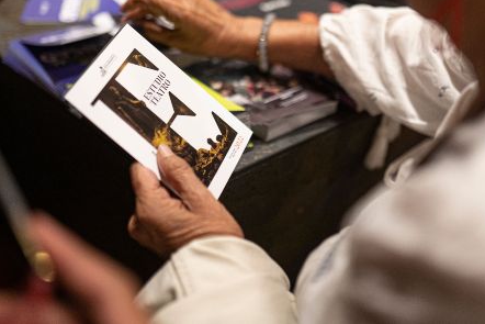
1. Please give distance of the booklet near (x=159, y=109) from the silver bracelet near (x=264, y=43). Give it in centimetres.
24.0 cm
2. which is nearer, the booklet near (x=159, y=109) or the silver bracelet near (x=264, y=43)
the booklet
3. Give me the longest visible dimension of the booklet near (x=159, y=109). Give it in centimetres.
19.4 cm
